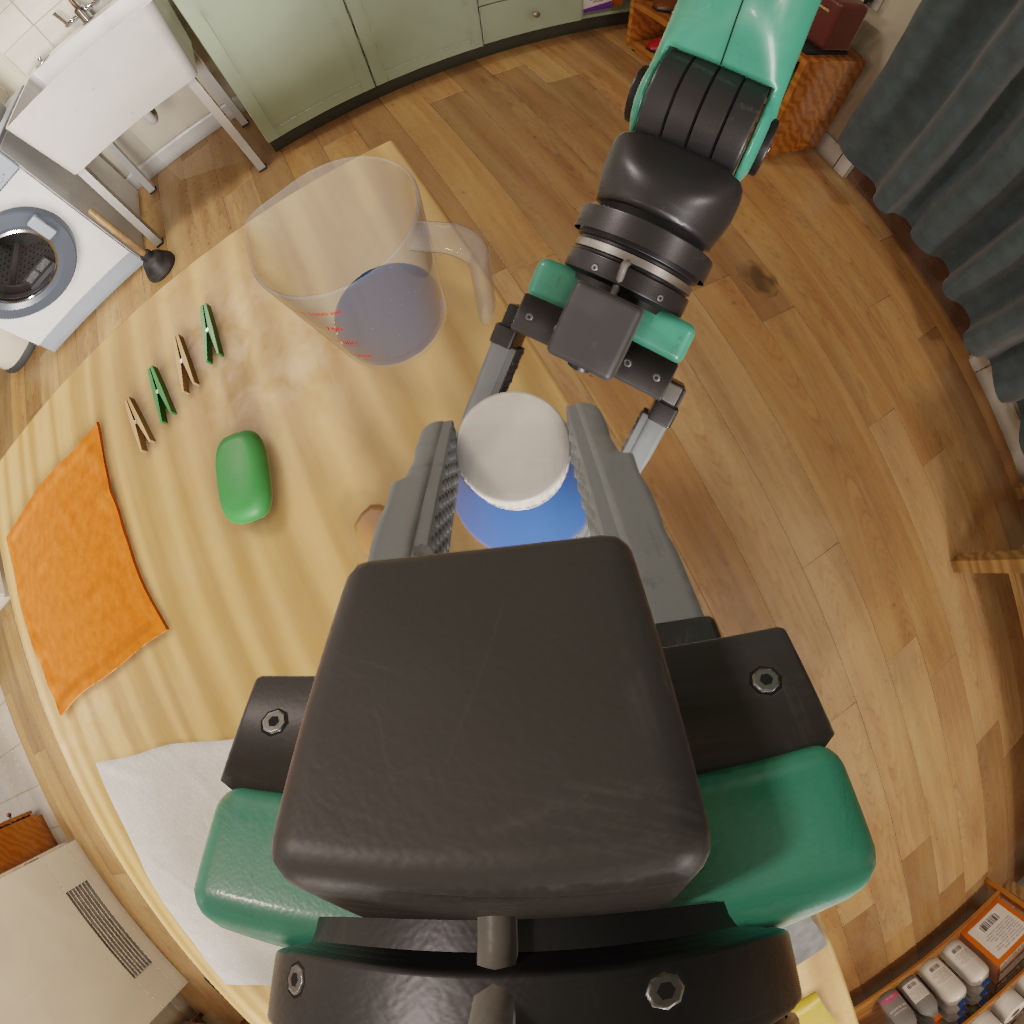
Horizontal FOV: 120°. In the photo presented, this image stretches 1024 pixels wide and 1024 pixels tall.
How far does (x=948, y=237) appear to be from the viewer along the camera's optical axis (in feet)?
2.877

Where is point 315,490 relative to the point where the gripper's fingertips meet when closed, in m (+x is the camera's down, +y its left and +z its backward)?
(0.009, 0.166, -0.226)

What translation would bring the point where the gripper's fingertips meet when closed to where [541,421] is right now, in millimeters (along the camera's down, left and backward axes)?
(-3, -9, 9)

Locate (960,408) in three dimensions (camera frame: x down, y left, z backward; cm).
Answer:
(-34.3, -148.6, -111.9)

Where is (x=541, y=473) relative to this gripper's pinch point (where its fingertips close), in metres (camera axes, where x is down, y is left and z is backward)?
(0.014, -0.009, 0.011)

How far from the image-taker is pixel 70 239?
3.254ft

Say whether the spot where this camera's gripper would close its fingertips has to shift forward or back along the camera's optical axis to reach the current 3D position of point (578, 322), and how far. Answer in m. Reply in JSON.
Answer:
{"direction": "forward", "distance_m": 0.031}

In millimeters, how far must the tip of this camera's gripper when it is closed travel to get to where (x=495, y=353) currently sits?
97

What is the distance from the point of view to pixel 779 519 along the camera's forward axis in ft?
3.735

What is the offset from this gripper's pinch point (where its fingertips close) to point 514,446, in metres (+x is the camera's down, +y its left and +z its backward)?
(0.006, -0.001, 0.009)

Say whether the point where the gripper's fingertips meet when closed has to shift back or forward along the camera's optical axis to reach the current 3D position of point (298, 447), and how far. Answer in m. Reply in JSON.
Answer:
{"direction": "forward", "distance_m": 0.231}

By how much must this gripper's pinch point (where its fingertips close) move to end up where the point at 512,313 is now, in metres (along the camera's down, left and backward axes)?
(-0.074, 0.000, -0.069)

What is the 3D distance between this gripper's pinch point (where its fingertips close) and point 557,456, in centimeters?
2.0

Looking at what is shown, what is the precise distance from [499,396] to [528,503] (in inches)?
1.45

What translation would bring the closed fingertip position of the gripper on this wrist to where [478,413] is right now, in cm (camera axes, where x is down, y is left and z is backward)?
(-0.6, 1.1, 0.7)

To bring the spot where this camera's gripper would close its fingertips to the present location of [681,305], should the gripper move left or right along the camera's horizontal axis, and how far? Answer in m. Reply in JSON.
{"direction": "right", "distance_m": 0.079}

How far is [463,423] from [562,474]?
0.037m

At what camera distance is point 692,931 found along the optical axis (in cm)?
3.0

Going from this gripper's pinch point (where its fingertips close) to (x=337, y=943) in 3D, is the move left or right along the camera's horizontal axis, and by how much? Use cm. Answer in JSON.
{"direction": "left", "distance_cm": 1.7}

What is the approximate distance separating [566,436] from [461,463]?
0.035 meters
